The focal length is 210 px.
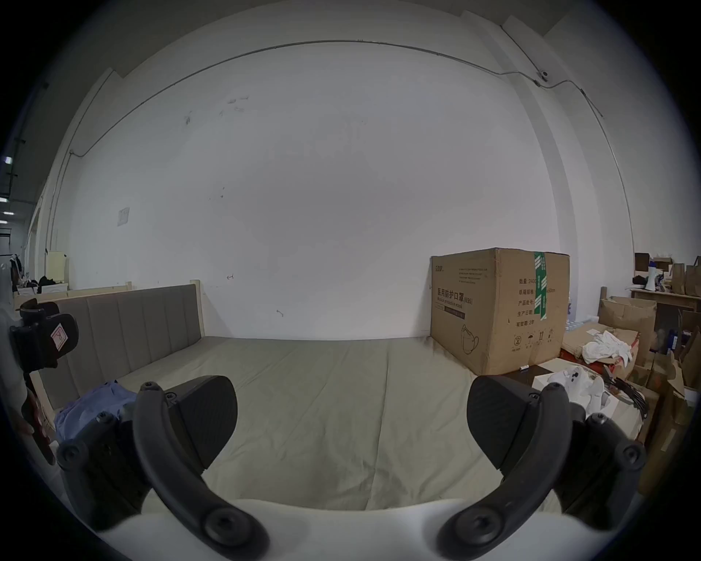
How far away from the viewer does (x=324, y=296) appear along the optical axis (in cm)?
120.4

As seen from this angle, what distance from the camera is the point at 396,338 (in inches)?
47.76

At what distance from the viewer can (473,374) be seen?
2.218ft

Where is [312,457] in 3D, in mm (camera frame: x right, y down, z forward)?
(-84, 390, 344)

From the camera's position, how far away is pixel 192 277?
1.167 metres

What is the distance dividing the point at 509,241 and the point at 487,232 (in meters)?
0.224

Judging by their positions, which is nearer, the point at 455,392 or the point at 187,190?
the point at 455,392

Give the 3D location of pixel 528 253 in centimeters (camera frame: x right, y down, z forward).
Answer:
(69.1, -10.7, 60.7)

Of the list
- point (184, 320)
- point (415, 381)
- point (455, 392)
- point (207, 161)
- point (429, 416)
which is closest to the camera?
point (429, 416)

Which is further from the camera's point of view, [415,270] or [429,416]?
[415,270]

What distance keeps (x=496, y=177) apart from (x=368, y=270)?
1.240 meters

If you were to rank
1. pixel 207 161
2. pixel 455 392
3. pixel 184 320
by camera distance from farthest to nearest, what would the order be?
pixel 207 161 > pixel 184 320 > pixel 455 392

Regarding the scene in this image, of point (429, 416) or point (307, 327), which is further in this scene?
point (307, 327)

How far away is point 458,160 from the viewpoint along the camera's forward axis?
118.0 centimetres

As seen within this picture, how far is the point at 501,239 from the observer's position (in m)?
1.216

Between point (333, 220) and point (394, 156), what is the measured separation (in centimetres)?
58.9

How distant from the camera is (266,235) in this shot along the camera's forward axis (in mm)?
1176

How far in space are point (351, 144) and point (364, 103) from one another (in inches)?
16.28

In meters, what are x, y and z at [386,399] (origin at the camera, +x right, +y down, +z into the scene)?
(0.113, 0.376, 0.586)

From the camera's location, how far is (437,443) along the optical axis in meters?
0.365

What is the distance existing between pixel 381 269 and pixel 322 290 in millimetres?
368

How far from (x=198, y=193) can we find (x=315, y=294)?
112.9cm

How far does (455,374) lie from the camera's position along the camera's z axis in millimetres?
704
